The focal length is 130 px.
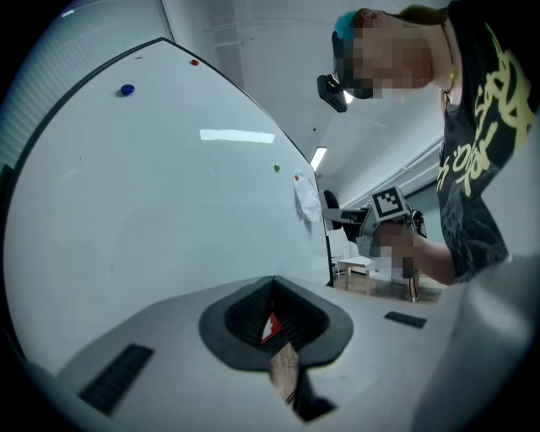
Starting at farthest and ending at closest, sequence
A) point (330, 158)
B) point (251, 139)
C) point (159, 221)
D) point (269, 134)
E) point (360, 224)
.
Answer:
point (330, 158)
point (269, 134)
point (251, 139)
point (360, 224)
point (159, 221)

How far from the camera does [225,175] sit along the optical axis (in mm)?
289

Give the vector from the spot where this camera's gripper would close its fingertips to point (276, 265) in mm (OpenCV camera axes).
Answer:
(7, 100, 249)

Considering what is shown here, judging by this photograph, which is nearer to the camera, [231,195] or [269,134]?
[231,195]

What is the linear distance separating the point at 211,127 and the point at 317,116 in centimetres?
299.8

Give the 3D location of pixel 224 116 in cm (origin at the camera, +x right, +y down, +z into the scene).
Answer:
(-14.4, -30.3, 32.7)

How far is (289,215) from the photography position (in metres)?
0.491

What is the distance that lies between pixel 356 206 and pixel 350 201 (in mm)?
262

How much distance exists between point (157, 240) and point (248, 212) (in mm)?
208

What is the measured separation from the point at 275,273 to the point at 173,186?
12.90 inches

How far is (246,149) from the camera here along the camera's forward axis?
375 millimetres

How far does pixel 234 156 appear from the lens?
1.065 ft

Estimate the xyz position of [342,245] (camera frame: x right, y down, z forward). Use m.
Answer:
(2.142, 0.952, 3.451)

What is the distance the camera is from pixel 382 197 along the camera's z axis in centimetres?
21.0

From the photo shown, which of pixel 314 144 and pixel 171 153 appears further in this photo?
pixel 314 144

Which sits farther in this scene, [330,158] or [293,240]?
[330,158]

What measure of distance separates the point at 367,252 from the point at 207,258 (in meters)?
0.330

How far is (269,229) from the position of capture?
0.374 metres

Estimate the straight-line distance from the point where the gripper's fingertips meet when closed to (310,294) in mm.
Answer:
45

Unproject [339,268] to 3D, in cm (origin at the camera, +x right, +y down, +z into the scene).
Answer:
(172.0, 139.7, 283.2)

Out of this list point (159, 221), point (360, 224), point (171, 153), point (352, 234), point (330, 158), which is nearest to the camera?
point (159, 221)

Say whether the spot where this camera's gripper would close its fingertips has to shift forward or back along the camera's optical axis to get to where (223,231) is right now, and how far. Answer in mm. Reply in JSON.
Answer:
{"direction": "forward", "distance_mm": 142}

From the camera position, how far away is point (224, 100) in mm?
343

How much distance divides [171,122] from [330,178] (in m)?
4.725

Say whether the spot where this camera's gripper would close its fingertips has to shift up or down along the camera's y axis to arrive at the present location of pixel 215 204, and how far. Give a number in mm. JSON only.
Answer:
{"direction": "up", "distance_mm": 71}

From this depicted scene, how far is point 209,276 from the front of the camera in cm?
20.5

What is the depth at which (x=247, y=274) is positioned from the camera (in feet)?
0.888
